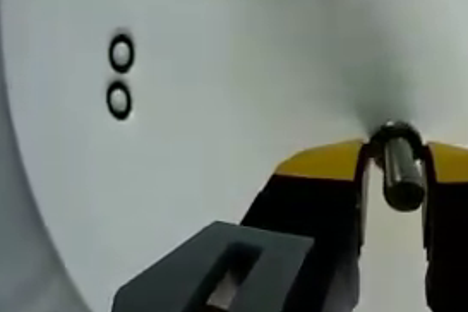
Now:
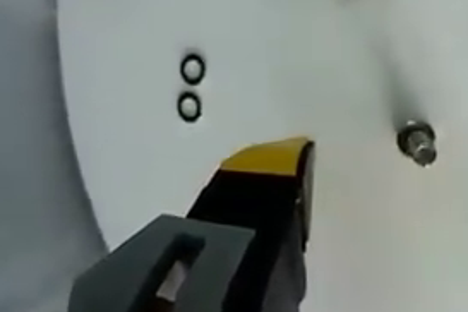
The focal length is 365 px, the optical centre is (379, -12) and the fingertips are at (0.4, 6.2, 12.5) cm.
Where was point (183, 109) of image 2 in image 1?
[112, 102]
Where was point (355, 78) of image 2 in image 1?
[312, 57]
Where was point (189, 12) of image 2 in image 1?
out of view
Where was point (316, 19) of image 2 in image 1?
out of view
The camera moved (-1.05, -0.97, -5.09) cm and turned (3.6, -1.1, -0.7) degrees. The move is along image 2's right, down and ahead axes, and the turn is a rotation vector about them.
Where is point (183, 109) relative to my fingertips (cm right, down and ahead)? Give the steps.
In image 1: (112, 102)
Lens distortion: too large to triangulate
Estimated depth ≈ 18.9 cm
Right of the camera ≈ -11.9 cm
Down from the camera ≈ 7.3 cm
From the fingertips = (right, down, depth) - fingertips = (-11.9, 7.3, 18.9) - (0.4, 6.2, 12.5) = (-12.3, 1.1, 6.4) cm
Is that point where the fingertips would close? no
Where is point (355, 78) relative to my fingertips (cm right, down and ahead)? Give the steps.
In image 1: (312, 57)
Lens distortion: small
Corrected for the turn = (312, 57) rotated by (-3.6, 1.1, 0.7) degrees = (317, 80)
Shift in x = 317 - 355 = -38 px
Pixels from centre = 317 - 379 = -62 px
Depth = (focal length · move right - pixels from centre · move ahead) / shift = (365 · (-1.05) - (-62) · (-5.09)) / (-38) = (-383.25 - 315.58) / (-38) = -698.83 / (-38) = 18.4 cm
Right of the camera = (x - centre x) · depth / focal length = (355 - 379) · 18.4 / 365 = -1.2 cm
Down from the camera = (y - centre y) · depth / focal length = (78 - (-12)) · 18.4 / 365 = 4.5 cm
From the fingertips = (right, down, depth) - fingertips = (-1.2, 4.5, 18.4) - (0.4, 6.2, 12.5) = (-1.6, -1.7, 5.9) cm
Is that point where the fingertips would close? no
